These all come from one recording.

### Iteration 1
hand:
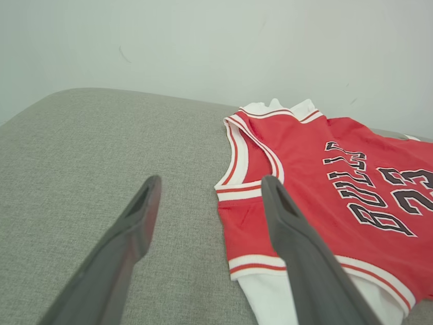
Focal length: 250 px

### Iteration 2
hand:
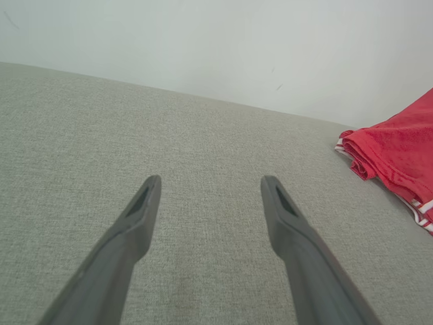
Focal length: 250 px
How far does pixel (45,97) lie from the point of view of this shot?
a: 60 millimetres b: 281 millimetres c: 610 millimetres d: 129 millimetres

b

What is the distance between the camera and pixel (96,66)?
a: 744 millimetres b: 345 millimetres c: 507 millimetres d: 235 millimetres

c

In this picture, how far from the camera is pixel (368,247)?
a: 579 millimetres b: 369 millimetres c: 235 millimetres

c

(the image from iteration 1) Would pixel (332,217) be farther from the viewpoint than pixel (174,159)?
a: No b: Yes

a

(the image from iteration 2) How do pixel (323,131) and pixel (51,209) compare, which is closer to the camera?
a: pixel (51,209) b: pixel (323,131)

a

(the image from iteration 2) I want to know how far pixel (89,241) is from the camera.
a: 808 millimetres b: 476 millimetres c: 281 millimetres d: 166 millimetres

d

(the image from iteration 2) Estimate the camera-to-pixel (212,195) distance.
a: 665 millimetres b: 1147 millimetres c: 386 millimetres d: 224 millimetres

d

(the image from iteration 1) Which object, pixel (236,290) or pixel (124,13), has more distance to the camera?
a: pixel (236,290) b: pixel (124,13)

b

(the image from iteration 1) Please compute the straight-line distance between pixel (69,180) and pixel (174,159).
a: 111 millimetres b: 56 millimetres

a

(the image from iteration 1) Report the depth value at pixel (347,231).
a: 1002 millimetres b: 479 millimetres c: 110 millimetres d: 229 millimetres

d

